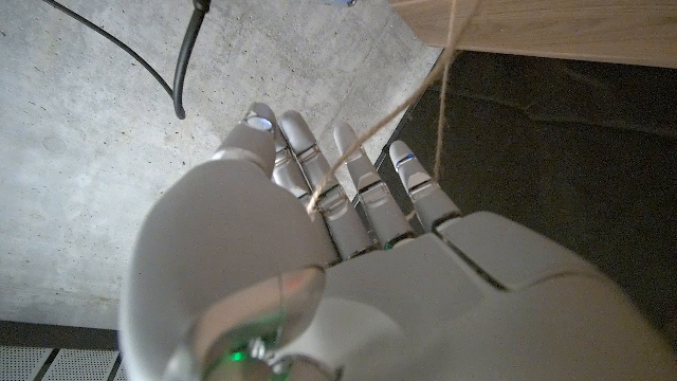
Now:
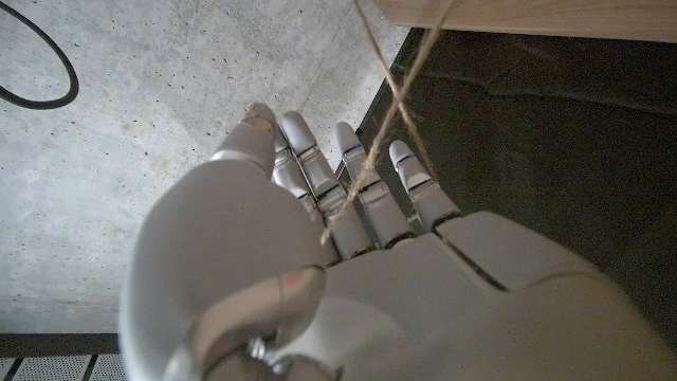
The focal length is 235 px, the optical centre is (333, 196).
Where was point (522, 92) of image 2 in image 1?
[568, 119]
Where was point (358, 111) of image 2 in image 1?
[385, 128]
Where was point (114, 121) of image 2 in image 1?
[159, 132]
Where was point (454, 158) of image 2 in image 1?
[491, 182]
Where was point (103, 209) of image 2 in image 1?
[141, 213]
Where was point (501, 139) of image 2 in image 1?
[546, 166]
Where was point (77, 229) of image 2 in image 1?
[117, 230]
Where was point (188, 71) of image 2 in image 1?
[228, 88]
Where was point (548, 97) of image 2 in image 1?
[600, 126]
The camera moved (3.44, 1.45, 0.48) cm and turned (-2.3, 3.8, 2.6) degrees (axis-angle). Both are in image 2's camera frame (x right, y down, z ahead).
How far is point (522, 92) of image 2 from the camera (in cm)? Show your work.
Match in image 1: (568, 119)
Lens distortion: small, but non-square pixels can throw off triangulation
Estimated depth ≈ 42.4 cm
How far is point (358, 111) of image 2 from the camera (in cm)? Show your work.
Match in image 1: (385, 128)
Lens distortion: small
With the camera's turn undone = (385, 128) rotated by (2.3, -3.8, -2.6) degrees = (366, 117)
Disparity in x = 366 − 358 = 8 px, too small to triangulate
Estimated depth ≈ 90.8 cm
